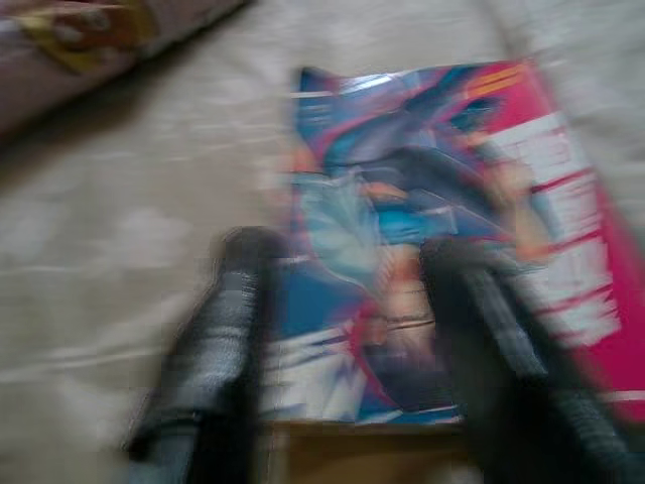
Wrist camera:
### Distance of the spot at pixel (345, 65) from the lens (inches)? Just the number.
12.4

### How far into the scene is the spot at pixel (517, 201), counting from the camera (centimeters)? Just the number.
23.2

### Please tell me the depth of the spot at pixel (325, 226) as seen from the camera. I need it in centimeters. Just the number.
21.7

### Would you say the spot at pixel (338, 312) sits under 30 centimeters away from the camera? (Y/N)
Y.

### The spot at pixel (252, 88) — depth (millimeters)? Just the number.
290

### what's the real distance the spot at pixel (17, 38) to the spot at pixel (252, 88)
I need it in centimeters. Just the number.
13.5

